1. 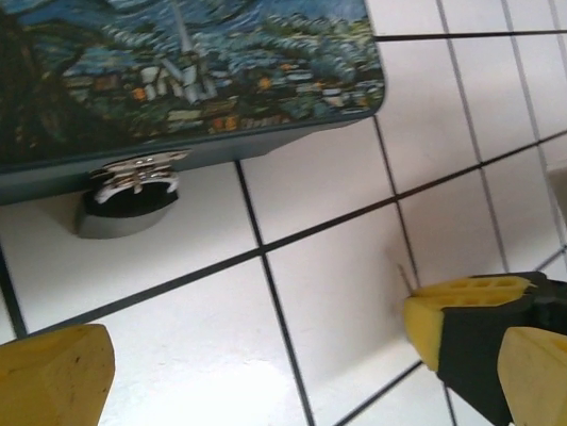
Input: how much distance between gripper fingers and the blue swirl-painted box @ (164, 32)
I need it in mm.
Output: approximately 84 mm
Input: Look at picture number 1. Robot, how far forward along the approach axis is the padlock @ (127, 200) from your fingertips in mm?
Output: approximately 52 mm
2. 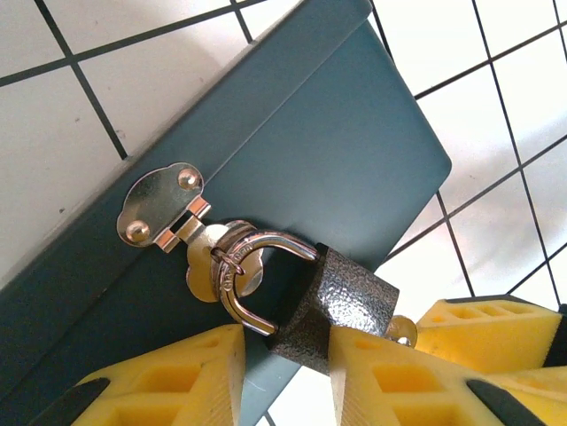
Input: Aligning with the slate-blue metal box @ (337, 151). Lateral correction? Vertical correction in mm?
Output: 15 mm right, then 43 mm up
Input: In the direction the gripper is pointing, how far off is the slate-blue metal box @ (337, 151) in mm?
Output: approximately 32 mm
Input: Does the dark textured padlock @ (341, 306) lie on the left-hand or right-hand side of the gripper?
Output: right
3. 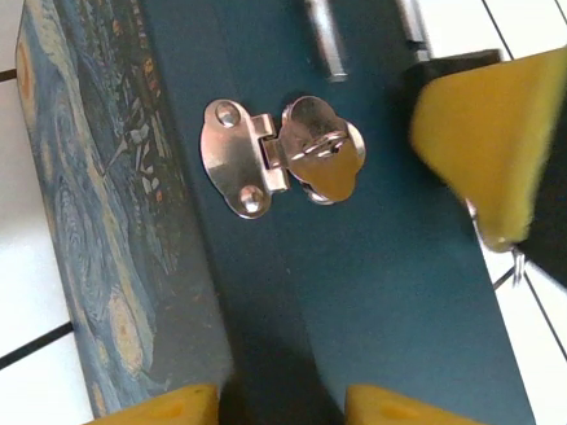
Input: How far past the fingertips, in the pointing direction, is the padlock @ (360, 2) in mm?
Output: approximately 64 mm
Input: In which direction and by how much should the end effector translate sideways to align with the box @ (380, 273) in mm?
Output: 21 mm right
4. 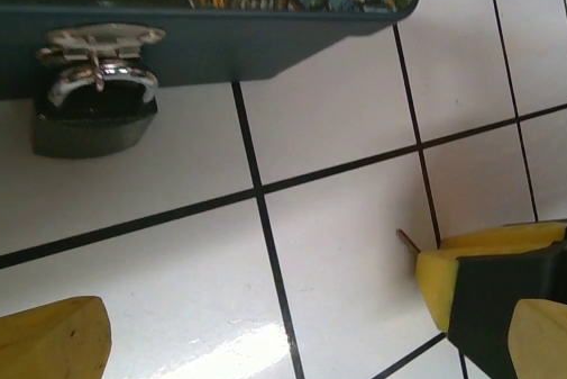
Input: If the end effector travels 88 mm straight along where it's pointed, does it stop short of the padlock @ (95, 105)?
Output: no
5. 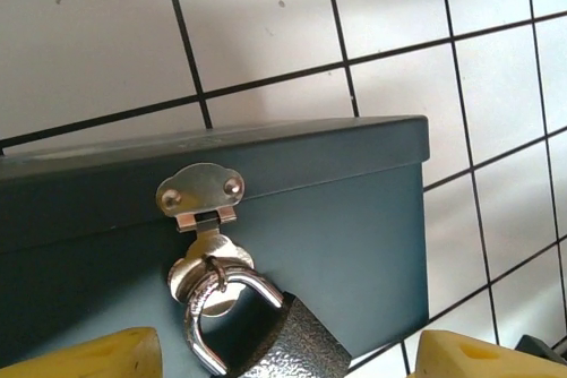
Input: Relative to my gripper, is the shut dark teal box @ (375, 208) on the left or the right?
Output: right
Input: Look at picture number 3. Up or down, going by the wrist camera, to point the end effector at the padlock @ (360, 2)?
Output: up
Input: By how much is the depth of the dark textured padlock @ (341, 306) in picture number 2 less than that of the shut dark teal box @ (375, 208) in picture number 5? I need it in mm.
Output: 49 mm
